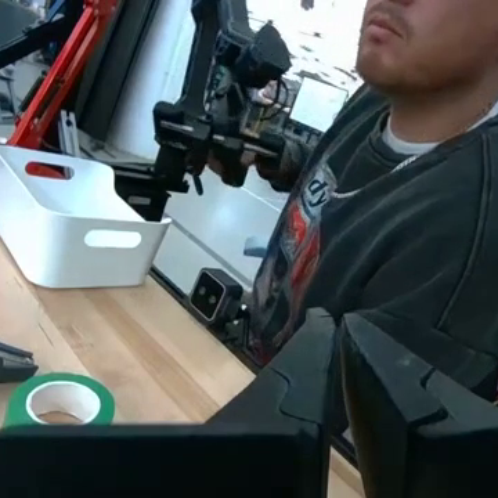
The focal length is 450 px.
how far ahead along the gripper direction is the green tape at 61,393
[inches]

5.9 inches

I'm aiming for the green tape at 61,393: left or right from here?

Left

